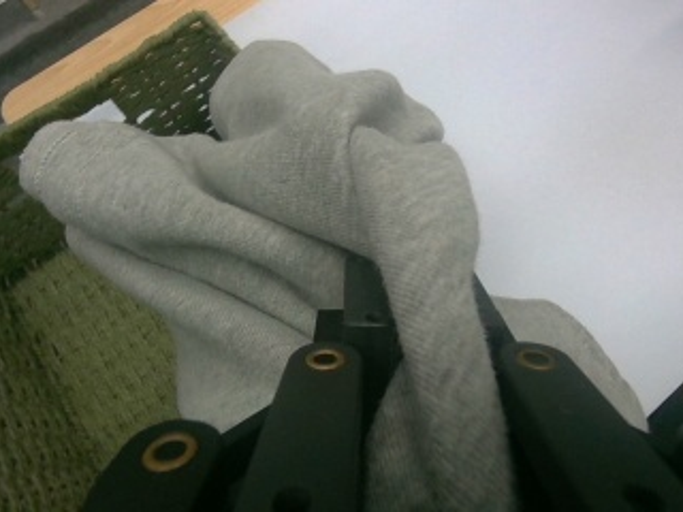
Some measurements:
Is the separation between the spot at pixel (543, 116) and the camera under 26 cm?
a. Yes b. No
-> b
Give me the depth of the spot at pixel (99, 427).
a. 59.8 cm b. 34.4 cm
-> b
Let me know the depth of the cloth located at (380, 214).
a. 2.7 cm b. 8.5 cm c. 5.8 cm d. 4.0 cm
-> b
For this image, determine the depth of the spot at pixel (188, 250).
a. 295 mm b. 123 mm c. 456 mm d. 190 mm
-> b
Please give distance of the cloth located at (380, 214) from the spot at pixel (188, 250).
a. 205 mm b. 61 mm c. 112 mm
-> b
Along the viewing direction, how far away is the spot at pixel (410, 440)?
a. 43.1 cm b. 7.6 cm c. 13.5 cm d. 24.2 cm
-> b
